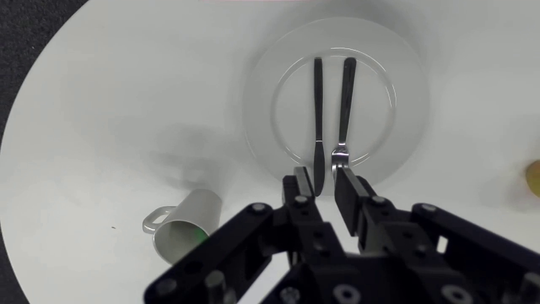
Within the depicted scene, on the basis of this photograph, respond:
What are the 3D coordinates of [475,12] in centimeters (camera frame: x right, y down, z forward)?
(26.6, -17.7, 36.7)

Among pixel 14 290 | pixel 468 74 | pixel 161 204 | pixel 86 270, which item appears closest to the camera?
pixel 468 74

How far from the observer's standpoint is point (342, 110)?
0.409 metres

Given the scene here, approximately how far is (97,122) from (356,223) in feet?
1.499

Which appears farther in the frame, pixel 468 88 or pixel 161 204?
pixel 161 204

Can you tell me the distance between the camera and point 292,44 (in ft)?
1.230

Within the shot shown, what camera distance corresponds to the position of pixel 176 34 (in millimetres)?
403

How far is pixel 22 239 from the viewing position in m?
0.564

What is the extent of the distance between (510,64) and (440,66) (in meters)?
0.090

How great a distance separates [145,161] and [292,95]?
0.265m

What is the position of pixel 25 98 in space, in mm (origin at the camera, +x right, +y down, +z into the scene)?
(-376, -84, 453)

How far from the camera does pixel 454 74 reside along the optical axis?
396 millimetres

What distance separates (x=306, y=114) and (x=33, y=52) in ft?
4.484

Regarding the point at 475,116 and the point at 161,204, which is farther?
the point at 161,204

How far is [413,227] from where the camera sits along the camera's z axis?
10.0 centimetres

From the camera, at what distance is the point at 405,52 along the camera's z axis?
0.368 meters

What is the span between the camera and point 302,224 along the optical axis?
10.2cm

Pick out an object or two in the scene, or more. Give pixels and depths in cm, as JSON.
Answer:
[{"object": "plate", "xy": [261, 101], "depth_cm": 40.7}]
